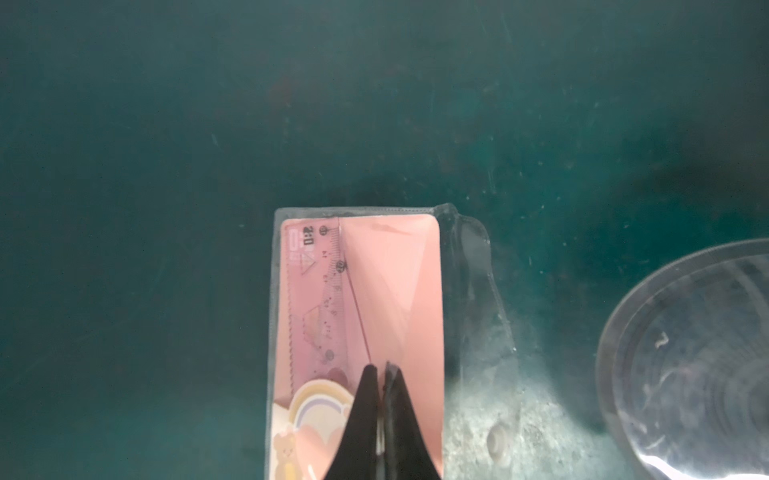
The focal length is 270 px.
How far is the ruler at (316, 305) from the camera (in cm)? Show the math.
Real span ≈ 2.3 cm
Edges: (288, 307), (344, 304)
Span in the image = √((344 - 288)² + (307 - 304)²) = 56 px
Depth = focal length × real span / span in the image = 270 × 2.3 / 56 = 11.1 cm
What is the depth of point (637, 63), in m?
0.132
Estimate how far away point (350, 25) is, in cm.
14.1
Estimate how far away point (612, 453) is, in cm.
11.6
